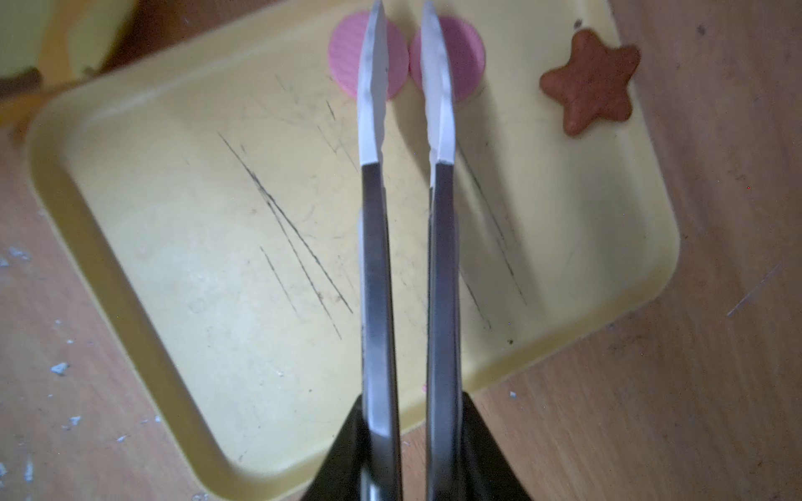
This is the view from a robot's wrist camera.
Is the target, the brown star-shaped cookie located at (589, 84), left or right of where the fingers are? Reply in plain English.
With respect to the fingers, the brown star-shaped cookie located at (589, 84) is located on the right.
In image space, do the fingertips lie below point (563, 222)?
Yes.
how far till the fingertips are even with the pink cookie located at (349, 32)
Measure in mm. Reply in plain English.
Moving straight along its axis, the tool tip reaches the level of the pink cookie located at (349, 32) after 118 mm.
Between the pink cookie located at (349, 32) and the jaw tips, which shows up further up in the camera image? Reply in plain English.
In the camera image, the pink cookie located at (349, 32) appears further up.
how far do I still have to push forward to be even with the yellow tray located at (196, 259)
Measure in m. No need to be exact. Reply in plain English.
The approach-axis offset between the TCP and the yellow tray located at (196, 259) is 0.07 m.
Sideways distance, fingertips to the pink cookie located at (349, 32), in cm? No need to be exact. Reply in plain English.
The lateral move that lines the hand up with the pink cookie located at (349, 32) is 3 cm to the left.
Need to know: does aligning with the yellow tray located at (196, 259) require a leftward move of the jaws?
yes
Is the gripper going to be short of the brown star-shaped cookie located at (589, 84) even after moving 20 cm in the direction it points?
no
